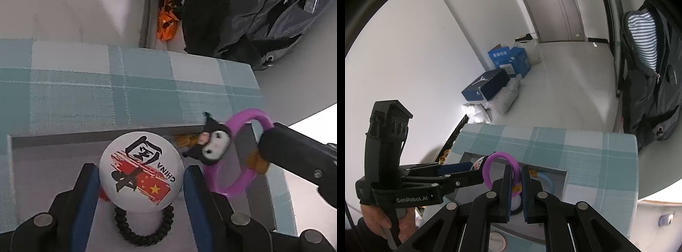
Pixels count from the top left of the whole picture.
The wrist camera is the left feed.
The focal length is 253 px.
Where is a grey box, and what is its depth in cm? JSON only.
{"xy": [42, 183], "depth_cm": 16.3}
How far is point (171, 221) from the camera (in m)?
0.192
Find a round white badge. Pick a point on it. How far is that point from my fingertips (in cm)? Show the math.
Where the fingertips would meet: at (139, 176), depth ≈ 13.1 cm
Round white badge: at (141, 175), depth ≈ 11.9 cm
Forward = object depth - fingertip depth = 11.9 - 13.1 = -1.2 cm
Right of the fingertips ≈ 0.1 cm
Down from the fingertips ≈ -0.4 cm
Straight-line distance = sqrt(forward^2 + right^2 + down^2) = sqrt((-1.2)^2 + 0.1^2 + (-0.4)^2) = 1.3 cm
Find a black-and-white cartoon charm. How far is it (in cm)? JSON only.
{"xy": [212, 147], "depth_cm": 11.6}
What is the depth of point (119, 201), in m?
0.113
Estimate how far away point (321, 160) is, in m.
0.104
